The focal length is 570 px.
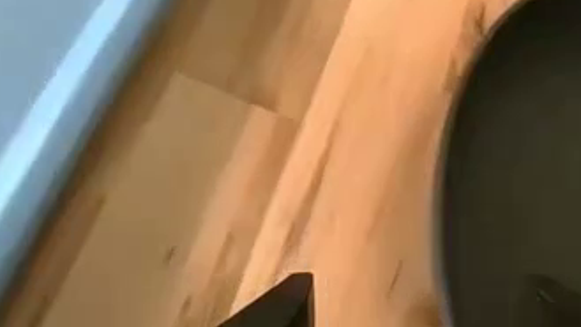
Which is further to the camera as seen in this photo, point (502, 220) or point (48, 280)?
point (502, 220)

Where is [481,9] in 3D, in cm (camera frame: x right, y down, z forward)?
(8.1, -6.5, 23.7)

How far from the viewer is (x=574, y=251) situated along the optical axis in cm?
19.5

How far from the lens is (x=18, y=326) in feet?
0.52

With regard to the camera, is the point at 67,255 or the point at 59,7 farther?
the point at 59,7

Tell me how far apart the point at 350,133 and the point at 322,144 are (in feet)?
0.04

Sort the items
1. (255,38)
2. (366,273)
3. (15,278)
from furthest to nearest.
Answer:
(255,38) > (366,273) > (15,278)

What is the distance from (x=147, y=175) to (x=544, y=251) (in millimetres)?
136

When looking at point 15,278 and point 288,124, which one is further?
point 288,124

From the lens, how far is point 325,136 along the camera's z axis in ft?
0.65

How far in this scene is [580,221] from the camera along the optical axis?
0.654 ft

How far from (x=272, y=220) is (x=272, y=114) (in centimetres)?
3.7

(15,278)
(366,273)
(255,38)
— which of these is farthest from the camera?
(255,38)

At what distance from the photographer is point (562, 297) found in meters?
0.09

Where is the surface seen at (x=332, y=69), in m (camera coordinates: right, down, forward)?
(0.016, -0.034, 0.210)

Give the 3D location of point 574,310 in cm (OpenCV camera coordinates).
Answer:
(4.4, 2.2, 8.1)

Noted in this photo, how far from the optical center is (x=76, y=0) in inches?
7.80

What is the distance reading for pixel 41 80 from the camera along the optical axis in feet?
0.61

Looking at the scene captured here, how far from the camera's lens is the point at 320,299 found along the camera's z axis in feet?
0.58

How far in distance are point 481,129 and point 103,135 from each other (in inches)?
4.82

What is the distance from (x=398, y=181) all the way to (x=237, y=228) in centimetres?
5.8

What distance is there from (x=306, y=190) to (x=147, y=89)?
0.06 metres

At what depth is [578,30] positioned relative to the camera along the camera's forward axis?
216 mm
